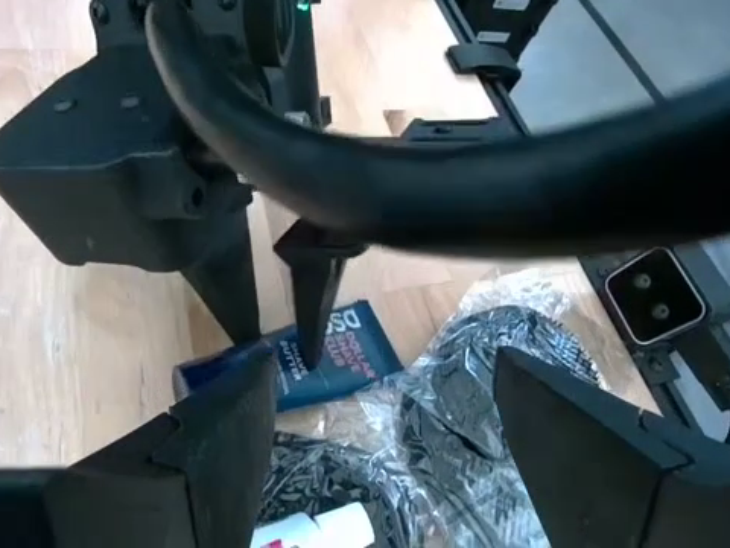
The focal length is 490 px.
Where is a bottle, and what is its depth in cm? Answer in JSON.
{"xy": [349, 519], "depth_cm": 18.2}
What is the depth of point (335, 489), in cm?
18.8
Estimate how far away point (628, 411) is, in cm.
7.4
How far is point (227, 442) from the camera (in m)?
0.073
